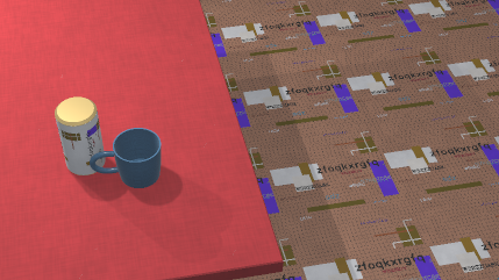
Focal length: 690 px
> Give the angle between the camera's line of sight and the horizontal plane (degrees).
Roughly 45 degrees.
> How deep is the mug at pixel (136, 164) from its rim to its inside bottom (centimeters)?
Roughly 6.6 centimeters.
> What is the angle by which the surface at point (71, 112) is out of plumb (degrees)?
Roughly 90 degrees.
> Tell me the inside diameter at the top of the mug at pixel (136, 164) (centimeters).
Roughly 7.3 centimeters.
